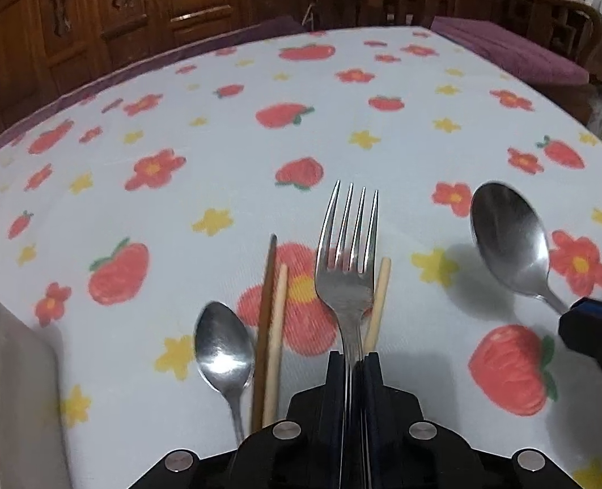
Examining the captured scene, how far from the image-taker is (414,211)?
0.215 metres

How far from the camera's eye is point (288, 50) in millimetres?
450

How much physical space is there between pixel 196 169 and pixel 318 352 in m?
0.180

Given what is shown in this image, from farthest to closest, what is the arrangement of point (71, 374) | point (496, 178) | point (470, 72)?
point (470, 72)
point (496, 178)
point (71, 374)

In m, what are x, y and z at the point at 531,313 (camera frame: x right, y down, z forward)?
(0.126, 0.036, 0.159)

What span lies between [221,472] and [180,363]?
0.103m

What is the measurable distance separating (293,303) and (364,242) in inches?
2.19

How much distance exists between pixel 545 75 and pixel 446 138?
0.756m

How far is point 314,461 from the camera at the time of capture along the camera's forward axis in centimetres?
6.8

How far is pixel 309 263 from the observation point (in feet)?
0.643

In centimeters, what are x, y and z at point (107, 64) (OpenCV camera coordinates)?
(-65.2, -59.3, 90.7)

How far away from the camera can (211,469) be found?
6.9 centimetres

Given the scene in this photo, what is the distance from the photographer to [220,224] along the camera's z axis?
22.4 centimetres

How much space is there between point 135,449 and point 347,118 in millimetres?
294

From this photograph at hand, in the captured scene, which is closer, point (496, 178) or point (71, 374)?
point (71, 374)

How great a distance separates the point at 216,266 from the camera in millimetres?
202

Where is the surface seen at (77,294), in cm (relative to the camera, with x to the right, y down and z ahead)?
(-15.3, 2.9, 20.0)

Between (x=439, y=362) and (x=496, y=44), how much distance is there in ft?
3.220

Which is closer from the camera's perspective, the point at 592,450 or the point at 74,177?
the point at 592,450

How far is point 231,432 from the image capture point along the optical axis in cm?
13.9

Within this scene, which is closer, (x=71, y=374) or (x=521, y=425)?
(x=521, y=425)

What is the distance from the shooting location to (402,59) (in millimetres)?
405

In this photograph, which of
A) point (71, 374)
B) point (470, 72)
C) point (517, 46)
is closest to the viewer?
point (71, 374)
